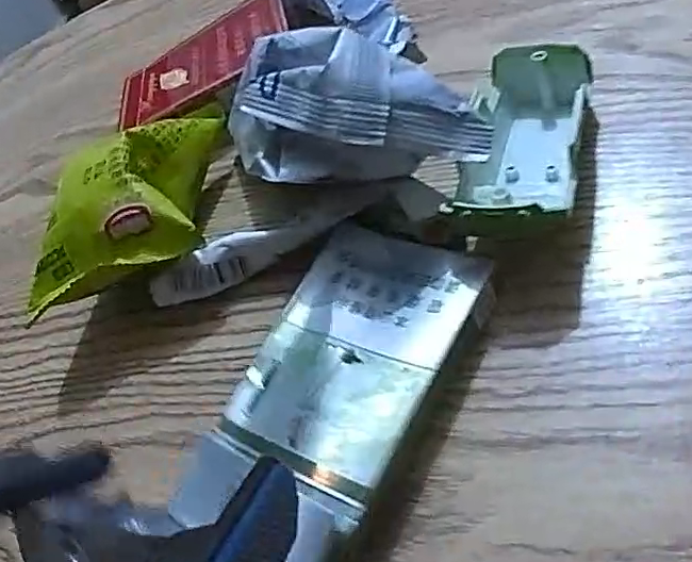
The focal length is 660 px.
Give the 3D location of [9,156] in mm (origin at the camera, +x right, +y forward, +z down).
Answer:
(-228, 386, -80)

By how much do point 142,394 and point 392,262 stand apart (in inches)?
3.99

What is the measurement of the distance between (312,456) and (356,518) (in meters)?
0.019

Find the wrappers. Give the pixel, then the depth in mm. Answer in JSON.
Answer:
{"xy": [340, 111], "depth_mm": 167}

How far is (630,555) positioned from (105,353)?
193 mm

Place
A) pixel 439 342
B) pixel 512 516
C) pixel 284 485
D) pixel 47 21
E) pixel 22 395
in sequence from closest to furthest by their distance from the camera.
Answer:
pixel 284 485, pixel 512 516, pixel 439 342, pixel 22 395, pixel 47 21

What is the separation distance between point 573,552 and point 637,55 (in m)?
0.173

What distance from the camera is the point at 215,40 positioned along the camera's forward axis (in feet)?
0.929

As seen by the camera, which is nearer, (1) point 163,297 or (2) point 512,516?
(2) point 512,516

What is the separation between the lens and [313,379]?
17.2 centimetres

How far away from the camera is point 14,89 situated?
17.92 inches

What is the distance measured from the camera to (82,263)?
0.715 feet

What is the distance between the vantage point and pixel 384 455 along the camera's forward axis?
153 mm

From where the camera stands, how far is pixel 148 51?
0.370 m

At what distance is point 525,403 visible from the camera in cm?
15.9

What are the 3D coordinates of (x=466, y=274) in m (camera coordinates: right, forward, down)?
(0.032, 0.174, -0.002)

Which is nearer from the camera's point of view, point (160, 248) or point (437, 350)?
point (437, 350)

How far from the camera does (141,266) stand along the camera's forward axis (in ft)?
0.730
